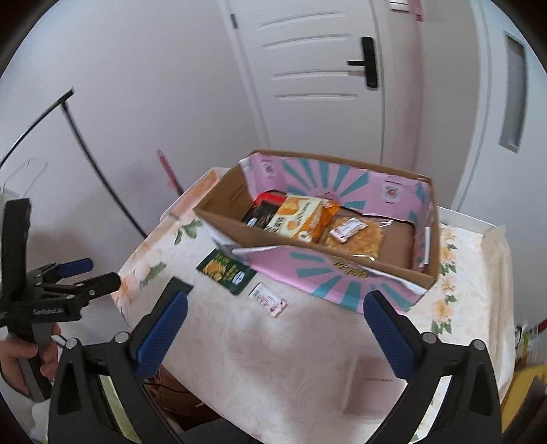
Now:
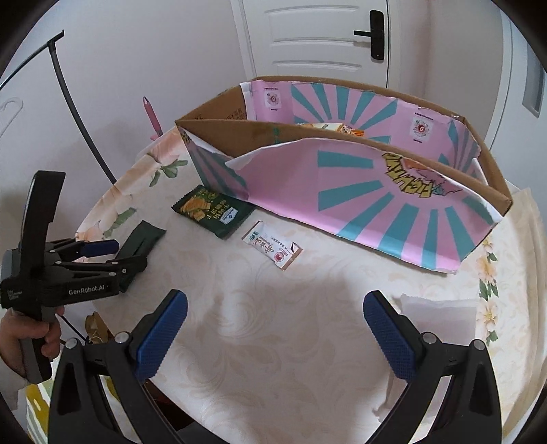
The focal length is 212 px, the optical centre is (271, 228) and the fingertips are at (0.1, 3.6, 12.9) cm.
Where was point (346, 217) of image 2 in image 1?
[317, 283]
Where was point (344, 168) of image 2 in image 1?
[307, 261]
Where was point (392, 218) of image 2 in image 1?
[346, 286]
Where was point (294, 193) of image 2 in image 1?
[281, 268]
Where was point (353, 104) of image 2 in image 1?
[333, 175]
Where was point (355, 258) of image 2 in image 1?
[324, 310]
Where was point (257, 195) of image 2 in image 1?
[257, 265]
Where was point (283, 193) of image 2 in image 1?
[274, 266]
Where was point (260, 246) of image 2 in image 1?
[260, 301]
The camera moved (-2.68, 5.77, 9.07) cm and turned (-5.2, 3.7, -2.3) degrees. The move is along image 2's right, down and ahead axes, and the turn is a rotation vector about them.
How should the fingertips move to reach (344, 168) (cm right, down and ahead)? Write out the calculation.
In image 1: (307, 261)
Lens distortion: small
With the camera's turn undone = (307, 261) rotated by (5.2, -3.7, 2.3) degrees = (292, 242)
Shift in y = 242 - 168 = 74 px
Pixels from centre = 242 - 228 = 14 px
Depth = (focal length * move down - pixels from centre * move ahead) / shift = (212 * 5.77 - 14 * 9.07) / 74 = (1223.24 - 126.98) / 74 = 1096.26 / 74 = 14.8 cm
Right of the camera: about 5.4 cm
Down from the camera: about -4.5 cm
Offset = (right, down, depth) - fingertips = (5.4, -4.5, 14.8) - (0.1, 3.6, 12.9) = (5.3, -8.1, 1.9) cm
Between the fingers? no
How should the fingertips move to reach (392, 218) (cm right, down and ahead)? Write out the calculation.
In image 1: (346, 286)
Lens distortion: too large to triangulate
Depth by eye: about 14.9 cm
Right of the camera: about 9.7 cm
Down from the camera: about -0.8 cm
Offset = (right, down, depth) - fingertips = (9.7, -0.8, 14.9) - (0.1, 3.6, 12.9) = (9.6, -4.4, 2.0) cm
Between the fingers? no
